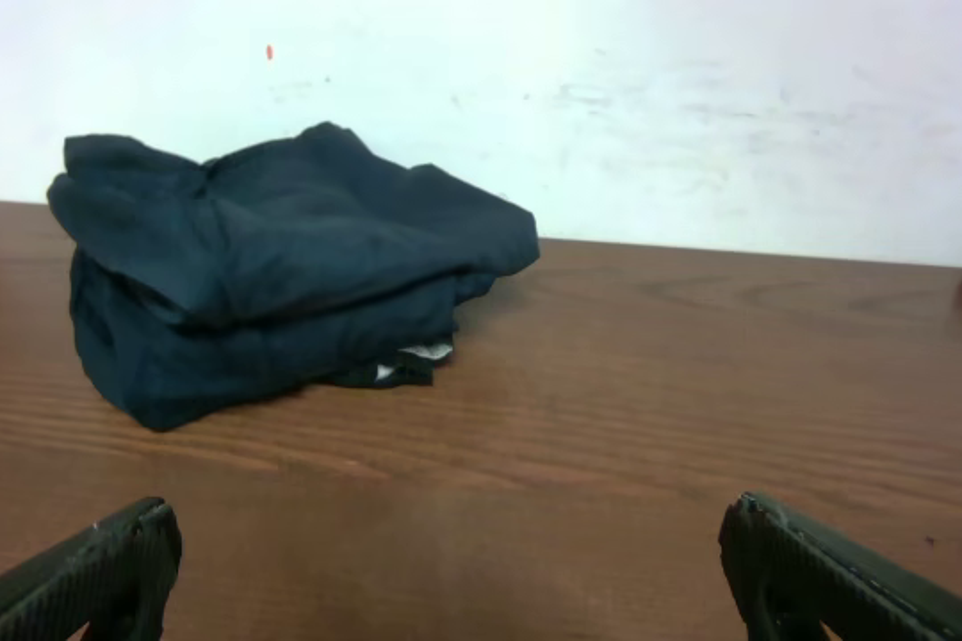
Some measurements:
what depth is the navy garment at (280,260) at
No need to be exact.
29 centimeters.
